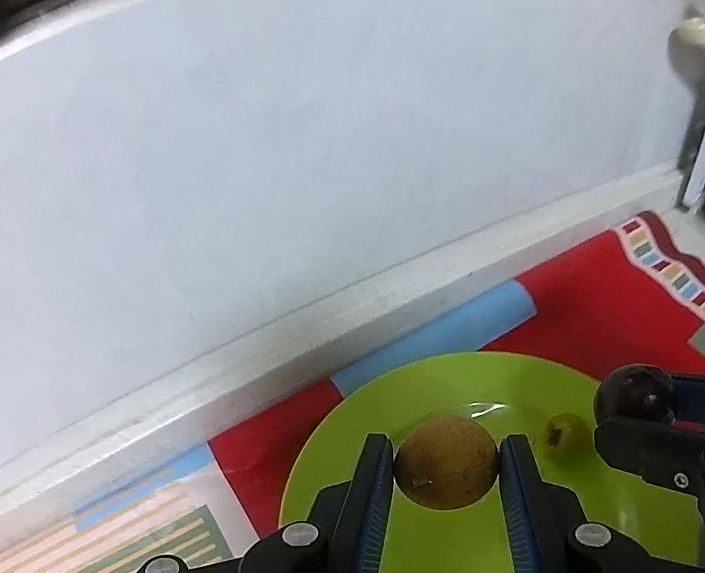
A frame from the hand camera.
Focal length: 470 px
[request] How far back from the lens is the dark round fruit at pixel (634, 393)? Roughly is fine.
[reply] About 127 mm
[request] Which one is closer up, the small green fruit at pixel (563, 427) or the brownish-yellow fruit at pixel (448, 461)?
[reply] The brownish-yellow fruit
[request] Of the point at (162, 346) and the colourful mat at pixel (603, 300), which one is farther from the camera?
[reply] The colourful mat at pixel (603, 300)
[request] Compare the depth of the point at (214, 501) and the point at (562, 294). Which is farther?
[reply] The point at (562, 294)
